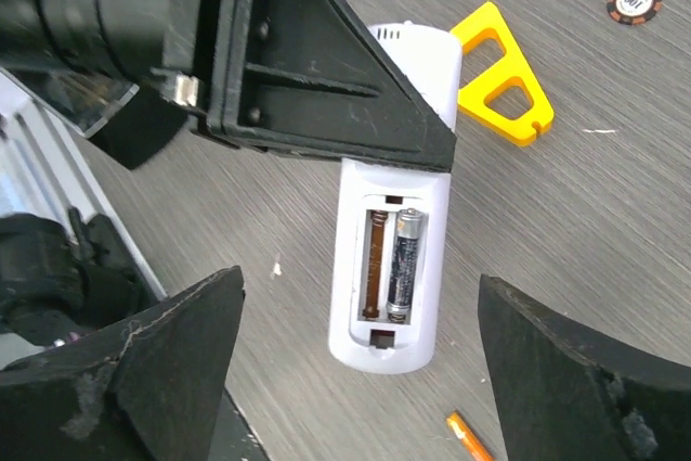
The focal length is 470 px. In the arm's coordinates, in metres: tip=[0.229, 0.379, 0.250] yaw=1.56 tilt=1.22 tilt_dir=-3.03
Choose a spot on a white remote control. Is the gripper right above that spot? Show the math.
White remote control: at (389, 296)
Spot straight below the gripper: (392, 305)
Error right in the image: about -0.001 m
Error up in the image: about 0.004 m
Image right, in the arm's axes = (cos(yaw), sin(yaw)) = (cos(1.56), sin(1.56)) = (0.011, 1.000)
Image up, in the arm's axes = (-sin(yaw), cos(yaw)) = (-1.000, 0.011)
Move = error right * image right + error up * image up = -0.001 * (0.011, 1.000) + 0.004 * (-1.000, 0.011) = (-0.004, -0.001) m
New position = tip + move = (0.229, 0.379) + (-0.004, -0.001) = (0.225, 0.378) m
Length of the move = sqrt((-0.004)^2 + (-0.001)^2) = 0.004 m
Lined up (within 0.02 m)? 0.004 < 0.02, so yes
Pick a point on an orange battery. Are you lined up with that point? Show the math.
Orange battery: at (472, 442)
Spot straight below the gripper: (392, 305)
Error right in the image: about 0.010 m
Error up in the image: about -0.068 m
Image right, in the arm's axes = (cos(yaw), sin(yaw)) = (cos(1.56), sin(1.56)) = (0.011, 1.000)
Image up, in the arm's axes = (-sin(yaw), cos(yaw)) = (-1.000, 0.011)
Move = error right * image right + error up * image up = 0.010 * (0.011, 1.000) + (-0.068) * (-1.000, 0.011) = (0.068, 0.009) m
New position = tip + move = (0.229, 0.379) + (0.068, 0.009) = (0.297, 0.388) m
Length of the move = sqrt(0.068^2 + 0.009^2) = 0.069 m
Lined up (within 0.02 m)? 0.069 >= 0.02, so no
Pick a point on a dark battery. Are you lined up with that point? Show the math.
Dark battery: at (405, 264)
Spot straight below the gripper: (392, 305)
Error right in the image: about 0.007 m
Error up in the image: about 0.016 m
Image right, in the arm's axes = (cos(yaw), sin(yaw)) = (cos(1.56), sin(1.56)) = (0.011, 1.000)
Image up, in the arm's axes = (-sin(yaw), cos(yaw)) = (-1.000, 0.011)
Move = error right * image right + error up * image up = 0.007 * (0.011, 1.000) + 0.016 * (-1.000, 0.011) = (-0.016, 0.007) m
New position = tip + move = (0.229, 0.379) + (-0.016, 0.007) = (0.213, 0.386) m
Length of the move = sqrt((-0.016)^2 + 0.007^2) = 0.017 m
Lined up (within 0.02 m)? 0.017 < 0.02, so yes
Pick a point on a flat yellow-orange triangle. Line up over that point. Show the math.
Flat yellow-orange triangle: at (504, 73)
Spot straight below the gripper: (392, 305)
Error right in the image: about 0.055 m
Error up in the image: about 0.216 m
Image right, in the arm's axes = (cos(yaw), sin(yaw)) = (cos(1.56), sin(1.56)) = (0.011, 1.000)
Image up, in the arm's axes = (-sin(yaw), cos(yaw)) = (-1.000, 0.011)
Move = error right * image right + error up * image up = 0.055 * (0.011, 1.000) + 0.216 * (-1.000, 0.011) = (-0.215, 0.057) m
New position = tip + move = (0.229, 0.379) + (-0.215, 0.057) = (0.014, 0.436) m
Length of the move = sqrt((-0.215)^2 + 0.057^2) = 0.222 m
Lined up before moving (within 0.02 m)? 0.222 >= 0.02, so no
